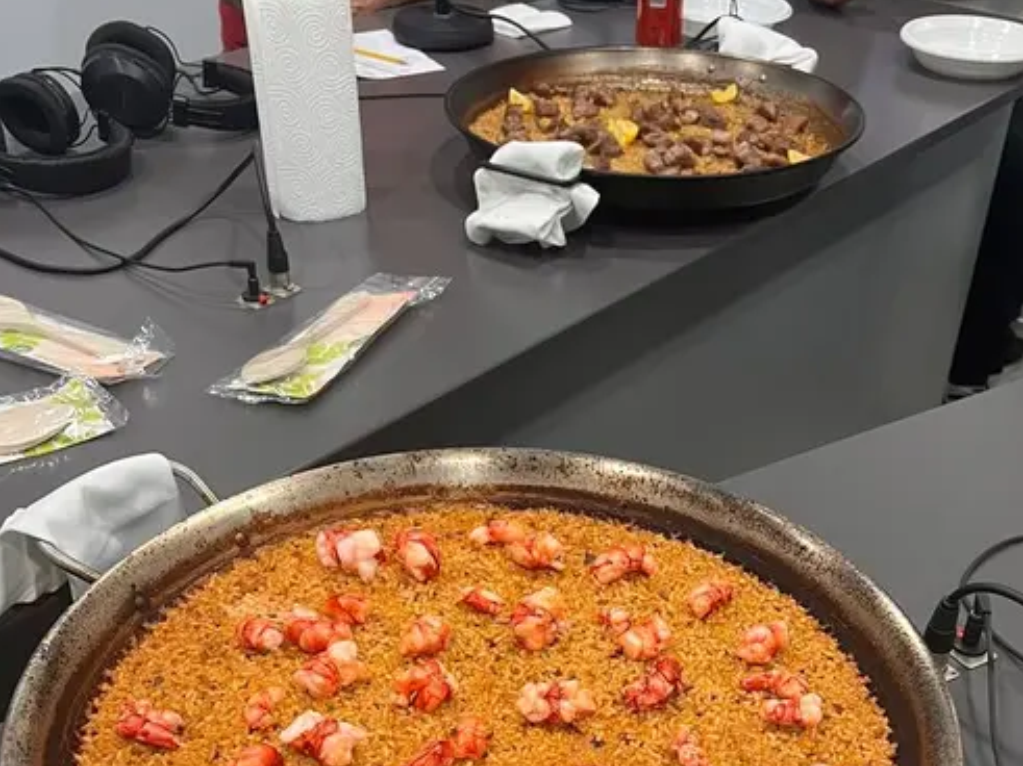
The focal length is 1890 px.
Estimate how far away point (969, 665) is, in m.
1.254
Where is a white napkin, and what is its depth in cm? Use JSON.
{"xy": [67, 525], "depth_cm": 120.8}
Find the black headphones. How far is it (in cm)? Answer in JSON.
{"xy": [34, 132], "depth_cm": 170.5}
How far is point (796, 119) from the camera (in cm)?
187.3
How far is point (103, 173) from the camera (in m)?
1.719
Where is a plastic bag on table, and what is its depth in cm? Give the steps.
Pixel: (328, 342)
Edges: (221, 396), (446, 277)
Span in pixels = √((446 - 221)² + (396 - 277)²) = 255 px
True span ≈ 19.9 cm
Distance = focal length × true span / span in pixels = 1890 × 19.9 / 255 = 147.5 cm
